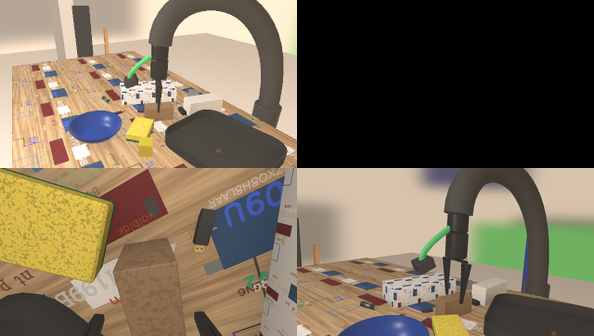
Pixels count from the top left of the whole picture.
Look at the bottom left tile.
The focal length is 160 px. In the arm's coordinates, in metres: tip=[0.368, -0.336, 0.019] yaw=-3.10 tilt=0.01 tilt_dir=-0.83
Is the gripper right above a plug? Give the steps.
Plug: pixel (204, 229)
Going straight down, the gripper lands at: (149, 280)
Gap right in the picture ≈ 0.043 m
Gap up in the picture ≈ 0.049 m
Picture right, in the arm's axes = (cos(yaw), sin(yaw)) = (cos(-3.10), sin(-3.10)) = (-0.999, -0.042)
Picture up, in the arm's axes = (-sin(yaw), cos(yaw)) = (0.042, -0.999)
Move = gap right * picture right + gap up * picture up = 0.043 * (-0.999, -0.042) + 0.049 * (0.042, -0.999) = (-0.041, -0.051) m
Goal = tip + move = (0.368, -0.336) + (-0.041, -0.051) = (0.327, -0.387) m
Distance to move = sqrt((-0.041)^2 + (-0.051)^2) = 0.065 m
Lined up (within 0.02 m)? 0.065 >= 0.02, so no
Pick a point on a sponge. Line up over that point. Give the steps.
Sponge: pixel (52, 227)
Going straight down, the gripper lands at: (149, 280)
Gap right in the picture ≈ -0.062 m
Gap up in the picture ≈ 0.058 m
Picture right, in the arm's axes = (cos(yaw), sin(yaw)) = (cos(-3.10), sin(-3.10)) = (-0.999, -0.042)
Picture up, in the arm's axes = (-sin(yaw), cos(yaw)) = (0.042, -0.999)
Move = gap right * picture right + gap up * picture up = -0.062 * (-0.999, -0.042) + 0.058 * (0.042, -0.999) = (0.064, -0.055) m
Goal = tip + move = (0.368, -0.336) + (0.064, -0.055) = (0.432, -0.391) m
Distance to move = sqrt(0.064^2 + (-0.055)^2) = 0.084 m
Lined up before the move (within 0.02 m)? 0.084 >= 0.02, so no
